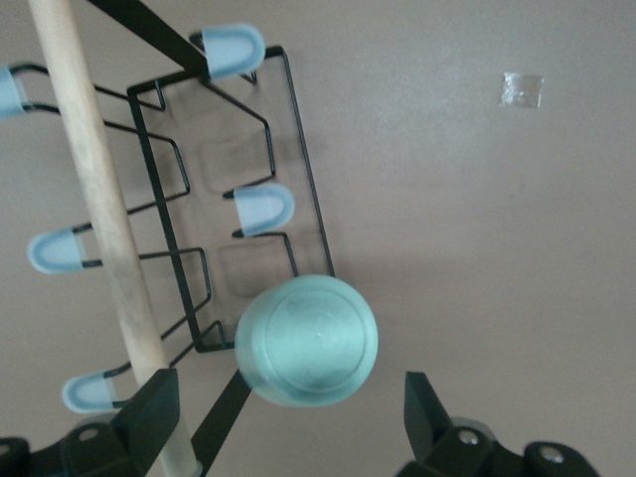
Input: Give the pixel coordinates of the grey-green cup.
Output: <305, 341>
